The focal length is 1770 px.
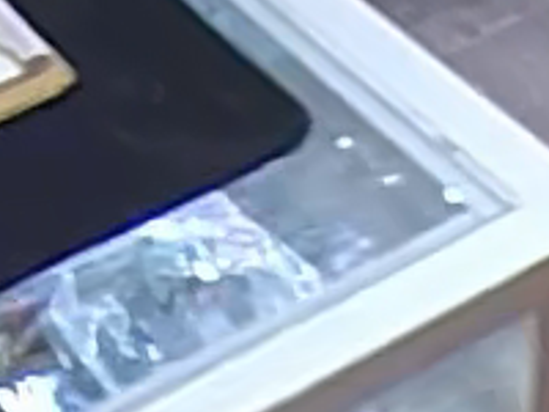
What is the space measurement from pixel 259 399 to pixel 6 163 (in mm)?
149

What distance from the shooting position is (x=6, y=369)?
81.9 cm

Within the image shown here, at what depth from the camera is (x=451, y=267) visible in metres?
0.593

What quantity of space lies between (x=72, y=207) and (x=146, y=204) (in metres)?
0.026

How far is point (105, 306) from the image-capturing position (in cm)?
81.7

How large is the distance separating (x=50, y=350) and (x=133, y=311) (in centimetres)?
4.2

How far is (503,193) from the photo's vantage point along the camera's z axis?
0.625m

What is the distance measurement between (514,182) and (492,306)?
0.046 m

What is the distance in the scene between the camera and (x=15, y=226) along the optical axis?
0.606m

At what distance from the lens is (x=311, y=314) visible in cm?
57.8

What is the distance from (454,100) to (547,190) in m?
0.056

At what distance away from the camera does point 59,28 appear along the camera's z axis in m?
0.717

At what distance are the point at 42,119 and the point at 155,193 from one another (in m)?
0.059

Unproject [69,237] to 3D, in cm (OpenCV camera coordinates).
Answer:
(-7.0, 1.1, 61.1)

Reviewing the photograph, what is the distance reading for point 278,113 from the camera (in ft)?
2.142

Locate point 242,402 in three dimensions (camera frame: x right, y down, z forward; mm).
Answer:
(-10, 61, 548)

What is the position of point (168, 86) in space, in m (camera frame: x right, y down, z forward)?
(-0.040, -0.045, 0.667)

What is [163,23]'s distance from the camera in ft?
2.293
